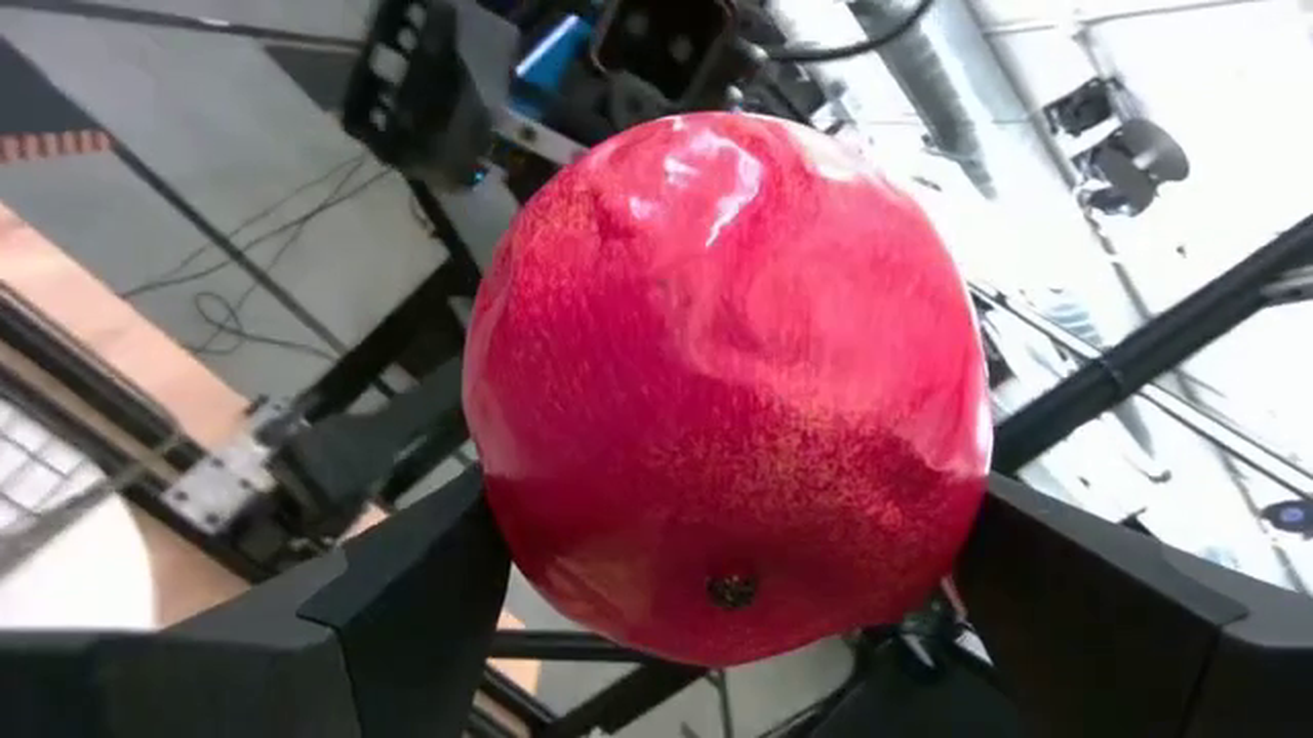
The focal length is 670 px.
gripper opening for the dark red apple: 2.5 inches
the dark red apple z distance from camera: 2.9 inches
